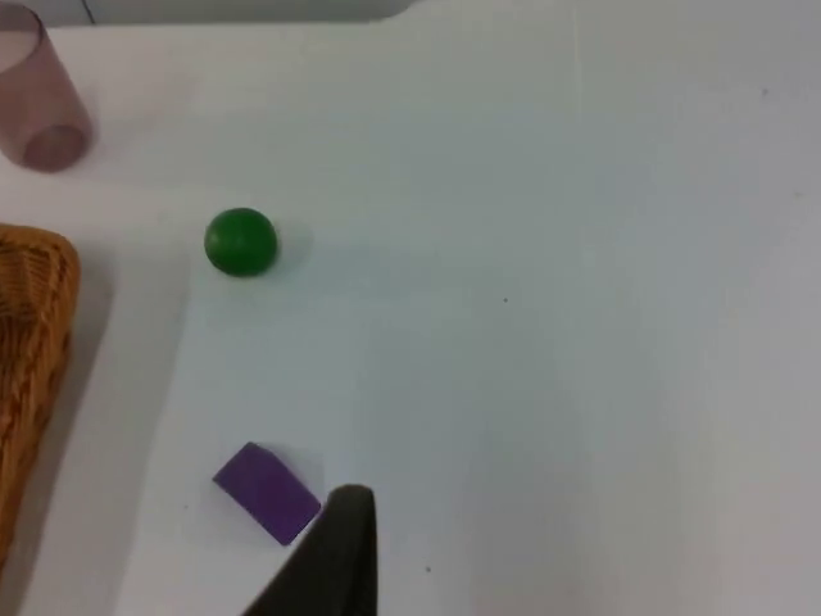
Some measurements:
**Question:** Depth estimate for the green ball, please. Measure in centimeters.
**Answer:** 48.8 centimeters

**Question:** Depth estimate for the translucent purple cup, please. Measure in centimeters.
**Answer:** 54.7 centimeters

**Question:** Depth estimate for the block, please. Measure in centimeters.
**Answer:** 41.7 centimeters

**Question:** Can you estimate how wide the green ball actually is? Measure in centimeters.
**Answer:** 4.5 centimeters

